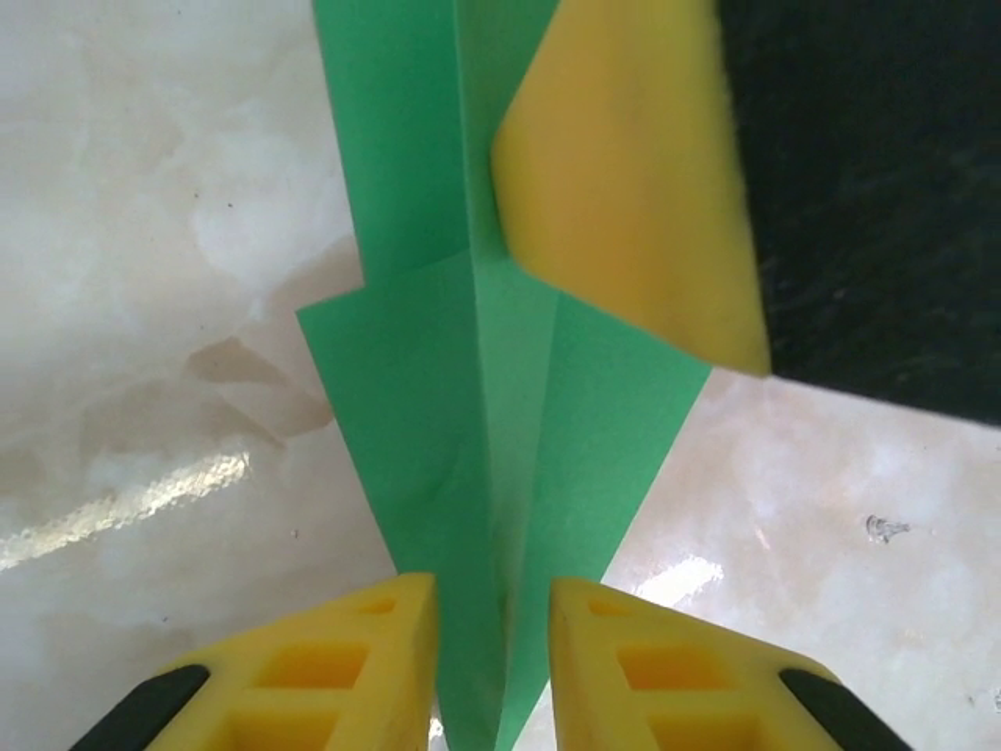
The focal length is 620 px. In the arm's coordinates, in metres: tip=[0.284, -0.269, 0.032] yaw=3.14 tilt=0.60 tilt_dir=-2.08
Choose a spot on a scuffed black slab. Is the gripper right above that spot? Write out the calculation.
Scuffed black slab: pixel (867, 102)
Spot straight below the gripper: (475, 587)
Gap right in the picture ≈ -0.002 m
Gap up in the picture ≈ 0.045 m
Picture right, in the arm's axes = (cos(yaw), sin(yaw)) = (cos(3.14), sin(3.14)) = (-1.000, 0.002)
Picture up, in the arm's axes = (-sin(yaw), cos(yaw)) = (-0.002, -1.000)
Move = gap right · picture right + gap up · picture up = -0.002 · (-1.000, 0.002) + 0.045 · (-0.002, -1.000) = (0.002, -0.045) m
New position = tip + move = (0.284, -0.269) + (0.002, -0.045) = (0.286, -0.314) m
Distance to move = √(0.002² + (-0.045)²) = 0.045 m
Lined up (within 0.02 m)? 0.045 ≥ 0.02, so no
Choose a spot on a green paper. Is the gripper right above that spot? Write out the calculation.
Green paper: pixel (509, 418)
Spot straight below the gripper: (475, 587)
Gap right in the picture ≈ 0.006 m
Gap up in the picture ≈ 0.029 m
Picture right, in the arm's axes = (cos(yaw), sin(yaw)) = (cos(3.14), sin(3.14)) = (-1.000, 0.002)
Picture up, in the arm's axes = (-sin(yaw), cos(yaw)) = (-0.002, -1.000)
Move = gap right · picture right + gap up · picture up = 0.006 · (-1.000, 0.002) + 0.029 · (-0.002, -1.000) = (-0.006, -0.029) m
New position = tip + move = (0.284, -0.269) + (-0.006, -0.029) = (0.278, -0.298) m
Distance to move = √((-0.006)² + (-0.029)²) = 0.030 m
Lined up (within 0.02 m)? 0.030 ≥ 0.02, so no
